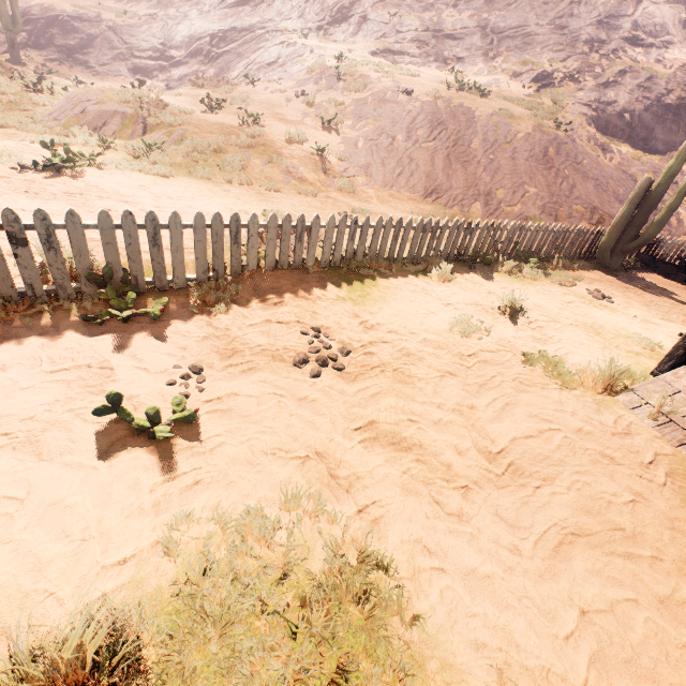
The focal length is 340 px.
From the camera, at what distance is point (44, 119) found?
38.8 ft

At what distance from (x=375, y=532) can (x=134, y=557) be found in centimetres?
155

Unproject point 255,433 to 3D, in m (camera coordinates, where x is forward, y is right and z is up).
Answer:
(2.99, -0.76, -0.79)

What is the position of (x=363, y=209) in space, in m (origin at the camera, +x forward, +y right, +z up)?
(9.89, 0.60, 3.85)

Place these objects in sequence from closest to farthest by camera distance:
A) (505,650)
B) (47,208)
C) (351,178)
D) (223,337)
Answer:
1. (505,650)
2. (223,337)
3. (47,208)
4. (351,178)

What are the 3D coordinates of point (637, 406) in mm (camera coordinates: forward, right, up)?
(4020, 3448, -747)

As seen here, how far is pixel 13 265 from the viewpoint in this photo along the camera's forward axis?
4.13 metres

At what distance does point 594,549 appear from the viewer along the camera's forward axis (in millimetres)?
2646

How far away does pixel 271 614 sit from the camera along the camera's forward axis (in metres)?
1.94

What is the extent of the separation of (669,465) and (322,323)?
3.97 meters

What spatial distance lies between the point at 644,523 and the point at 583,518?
0.53 m

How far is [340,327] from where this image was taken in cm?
473

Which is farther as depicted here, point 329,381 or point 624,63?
point 624,63

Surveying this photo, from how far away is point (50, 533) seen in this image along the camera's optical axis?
2.07m

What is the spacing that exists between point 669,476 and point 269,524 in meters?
3.64

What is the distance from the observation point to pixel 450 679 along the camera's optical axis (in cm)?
187

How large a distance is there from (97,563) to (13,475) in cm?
94

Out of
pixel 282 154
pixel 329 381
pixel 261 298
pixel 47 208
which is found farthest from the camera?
pixel 282 154

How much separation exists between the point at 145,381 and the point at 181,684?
2294mm

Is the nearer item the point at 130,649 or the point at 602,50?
the point at 130,649

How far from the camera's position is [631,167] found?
1689 centimetres

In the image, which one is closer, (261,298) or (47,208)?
(261,298)

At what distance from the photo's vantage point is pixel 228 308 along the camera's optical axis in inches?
175
